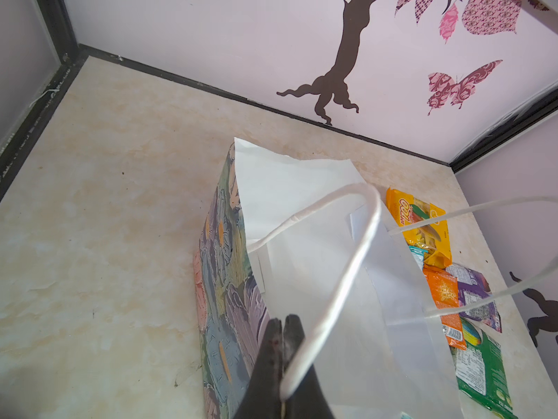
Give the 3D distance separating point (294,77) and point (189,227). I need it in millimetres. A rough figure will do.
approximately 434 millimeters

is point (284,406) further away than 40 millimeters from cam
yes

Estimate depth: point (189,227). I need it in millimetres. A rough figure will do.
approximately 406 millimeters

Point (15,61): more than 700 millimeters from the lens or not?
no

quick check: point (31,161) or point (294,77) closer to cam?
point (31,161)

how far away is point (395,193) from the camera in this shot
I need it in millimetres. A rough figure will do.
approximately 566 millimeters

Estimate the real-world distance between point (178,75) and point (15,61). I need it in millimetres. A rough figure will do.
approximately 271 millimeters

